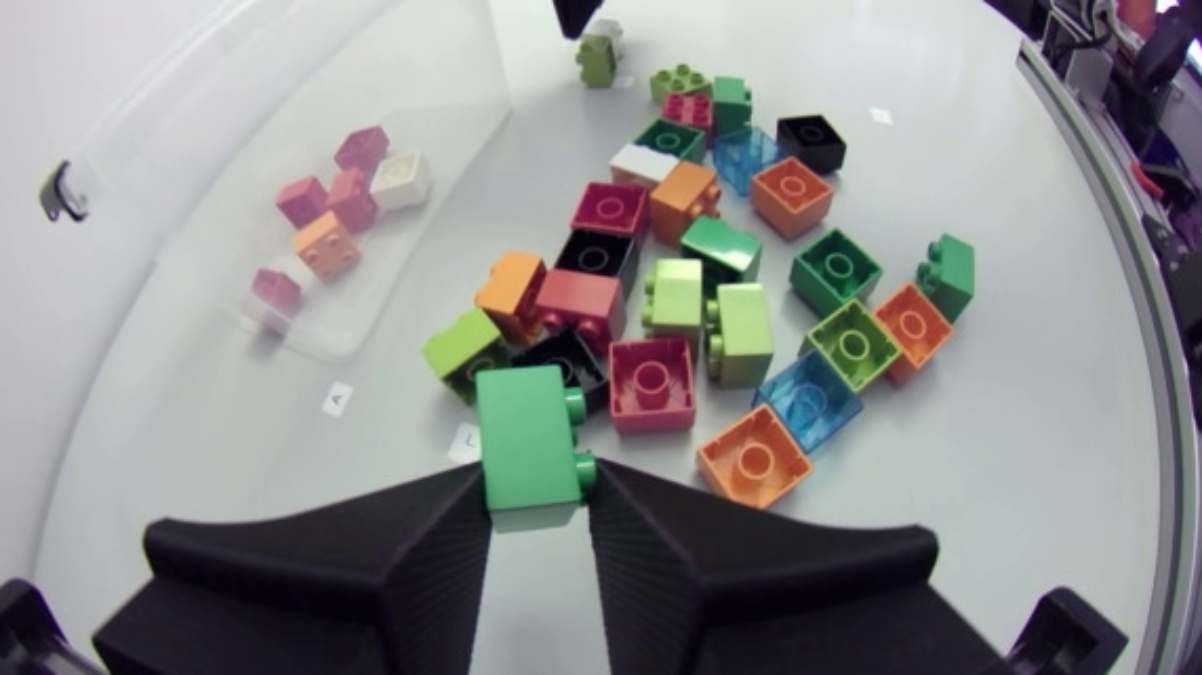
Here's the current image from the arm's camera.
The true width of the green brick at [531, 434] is 2.0 centimetres.
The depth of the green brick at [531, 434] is 10.2 centimetres.
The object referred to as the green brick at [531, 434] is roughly 3.1 centimetres long.
